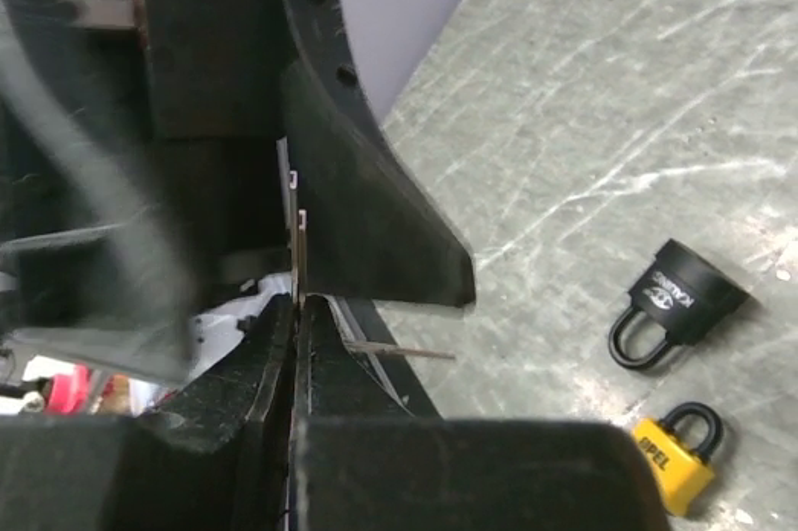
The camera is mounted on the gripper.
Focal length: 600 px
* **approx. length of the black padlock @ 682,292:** 86 mm
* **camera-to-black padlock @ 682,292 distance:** 377 mm
